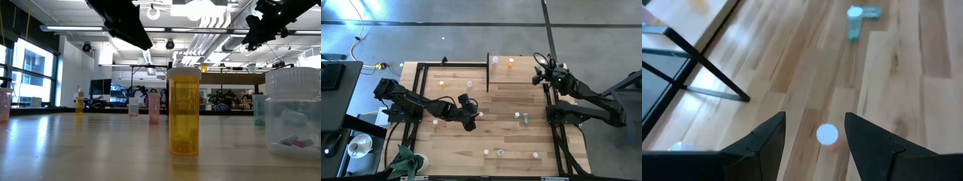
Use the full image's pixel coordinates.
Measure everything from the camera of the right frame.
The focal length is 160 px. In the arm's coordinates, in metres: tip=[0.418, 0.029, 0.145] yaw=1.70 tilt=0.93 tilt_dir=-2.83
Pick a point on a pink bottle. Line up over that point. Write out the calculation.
Pink bottle: pixel (827, 135)
Going straight down, the gripper lands at: (836, 159)
Gap right in the image ≈ -0.004 m
Gap up in the image ≈ 0.018 m
Image right, in the arm's axes = (cos(yaw), sin(yaw)) = (cos(1.70), sin(1.70)) = (-0.129, 0.992)
Image up, in the arm's axes = (-sin(yaw), cos(yaw)) = (-0.992, -0.129)
Move = gap right * image right + gap up * image up = -0.004 * (-0.129, 0.992) + 0.018 * (-0.992, -0.129) = (-0.017, -0.006) m
Target = tip + move = (0.418, 0.029) + (-0.017, -0.006) = (0.401, 0.023) m
Distance to move = sqrt((-0.017)^2 + (-0.006)^2) = 0.018 m
Lined up already (within 0.02 m)? 0.018 < 0.02, so yes
